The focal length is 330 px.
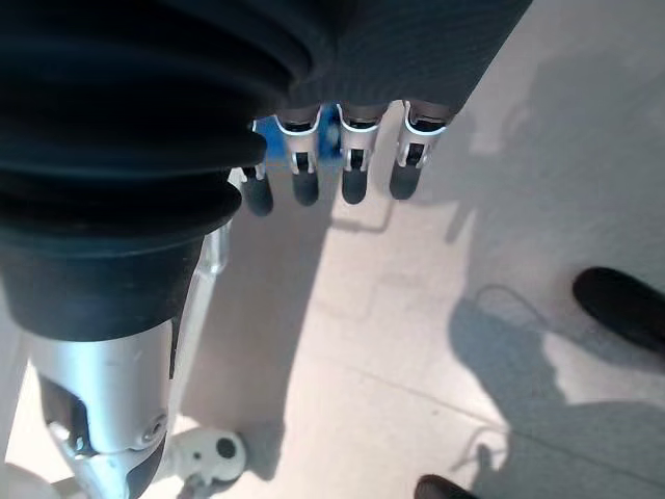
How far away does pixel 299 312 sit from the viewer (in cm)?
68.1

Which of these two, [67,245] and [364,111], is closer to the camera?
[67,245]

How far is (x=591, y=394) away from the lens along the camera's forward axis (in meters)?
0.453

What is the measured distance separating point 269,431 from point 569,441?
512mm

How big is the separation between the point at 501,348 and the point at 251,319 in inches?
19.05

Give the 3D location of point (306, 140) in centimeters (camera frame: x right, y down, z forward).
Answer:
(-0.5, -5.5, 14.6)

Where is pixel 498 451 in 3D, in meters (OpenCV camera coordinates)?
(0.273, 0.280, 0.496)

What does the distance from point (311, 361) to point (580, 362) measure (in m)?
0.431

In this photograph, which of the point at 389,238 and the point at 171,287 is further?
the point at 389,238

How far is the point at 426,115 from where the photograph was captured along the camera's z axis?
0.118m

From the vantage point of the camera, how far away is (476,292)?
21.10 inches

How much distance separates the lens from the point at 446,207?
0.569 metres

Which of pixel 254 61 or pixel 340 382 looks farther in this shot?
pixel 340 382

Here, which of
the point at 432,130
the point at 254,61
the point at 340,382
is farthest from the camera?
the point at 340,382

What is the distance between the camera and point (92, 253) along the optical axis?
0.214ft

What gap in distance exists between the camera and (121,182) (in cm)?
6.1

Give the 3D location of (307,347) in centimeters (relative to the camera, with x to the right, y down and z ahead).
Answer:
(-1.9, 16.7, 66.4)

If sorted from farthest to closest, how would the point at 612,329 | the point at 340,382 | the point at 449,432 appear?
1. the point at 340,382
2. the point at 449,432
3. the point at 612,329

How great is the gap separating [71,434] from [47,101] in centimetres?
10.2

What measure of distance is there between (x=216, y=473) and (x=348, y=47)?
77.0 cm

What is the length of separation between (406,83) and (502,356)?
53.3cm

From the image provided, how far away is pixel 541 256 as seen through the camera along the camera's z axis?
500mm

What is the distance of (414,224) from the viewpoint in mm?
591
